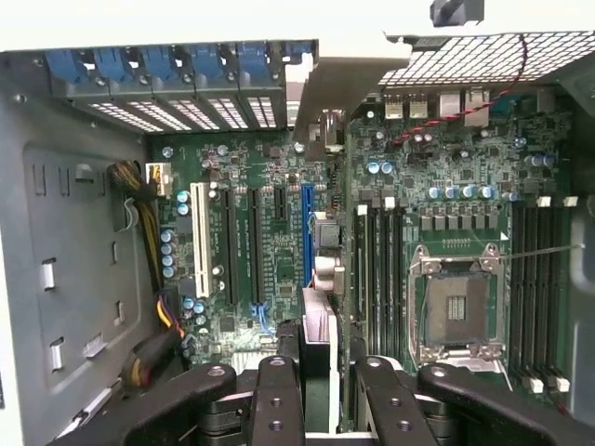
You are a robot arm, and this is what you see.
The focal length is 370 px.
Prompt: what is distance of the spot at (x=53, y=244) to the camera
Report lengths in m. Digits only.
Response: 0.171

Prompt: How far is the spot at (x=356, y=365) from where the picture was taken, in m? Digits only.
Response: 0.111

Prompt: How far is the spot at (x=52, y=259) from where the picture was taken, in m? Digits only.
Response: 0.170

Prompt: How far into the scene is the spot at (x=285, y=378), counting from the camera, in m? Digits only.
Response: 0.097

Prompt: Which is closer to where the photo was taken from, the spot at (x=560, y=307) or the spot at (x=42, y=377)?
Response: spot at (x=42, y=377)

